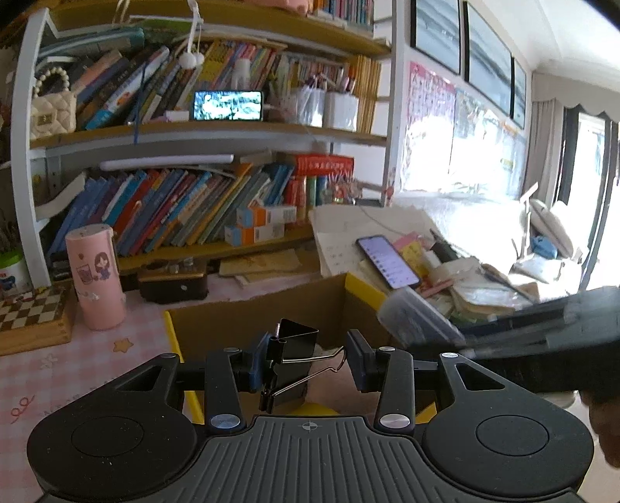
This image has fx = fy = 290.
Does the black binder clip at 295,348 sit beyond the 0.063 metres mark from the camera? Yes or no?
yes
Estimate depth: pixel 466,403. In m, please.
around 0.061 metres
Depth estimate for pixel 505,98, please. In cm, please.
around 175.7 centimetres
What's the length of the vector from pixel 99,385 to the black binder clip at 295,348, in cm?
around 34.1 centimetres
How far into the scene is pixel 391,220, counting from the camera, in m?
around 0.708 metres
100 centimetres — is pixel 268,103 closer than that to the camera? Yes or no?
yes
